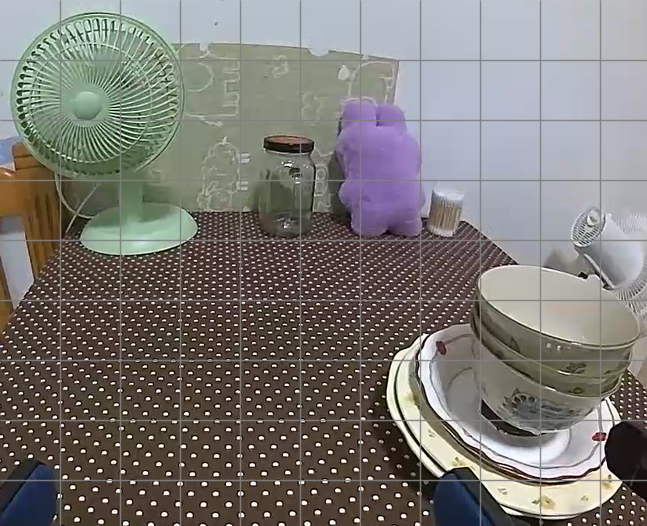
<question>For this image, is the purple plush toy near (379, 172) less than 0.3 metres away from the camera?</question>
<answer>no</answer>
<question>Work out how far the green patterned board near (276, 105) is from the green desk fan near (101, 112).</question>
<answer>0.320 metres</answer>
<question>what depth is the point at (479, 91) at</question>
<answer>0.774 metres</answer>
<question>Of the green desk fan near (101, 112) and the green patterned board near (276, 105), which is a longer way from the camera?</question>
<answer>the green patterned board</answer>
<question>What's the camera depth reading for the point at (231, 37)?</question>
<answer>0.642 metres</answer>
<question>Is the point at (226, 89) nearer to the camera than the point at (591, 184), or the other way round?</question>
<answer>the point at (226, 89)</answer>
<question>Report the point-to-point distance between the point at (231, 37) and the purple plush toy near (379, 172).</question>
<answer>0.309 metres</answer>
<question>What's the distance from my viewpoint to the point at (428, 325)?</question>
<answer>0.488 metres</answer>
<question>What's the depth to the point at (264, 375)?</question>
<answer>0.378 metres</answer>
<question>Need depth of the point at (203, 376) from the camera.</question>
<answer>0.365 metres</answer>
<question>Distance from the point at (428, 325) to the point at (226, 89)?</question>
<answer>0.469 metres</answer>
